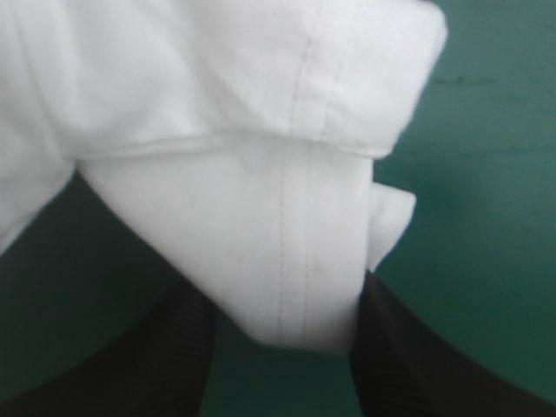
When you look at this photo, can you tell me which of the two, the spot at (100,35) or the point at pixel (278,244), is positioned farther away from the camera that took it? point at pixel (278,244)
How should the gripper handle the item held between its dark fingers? It should keep a gentle but secure hold so that the soft fabric neither slips nor tears.
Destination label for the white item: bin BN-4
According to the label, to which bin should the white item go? Bin BN-4.
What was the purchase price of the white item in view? The photo cannot show that.
What's the spatial distance between the spot at (541,74) and the point at pixel (278,244)? (in inches) 2.9
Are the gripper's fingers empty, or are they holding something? Holding something.
How far off is the spot at (17,297) from whoever took this picture? (in inches) 4.9
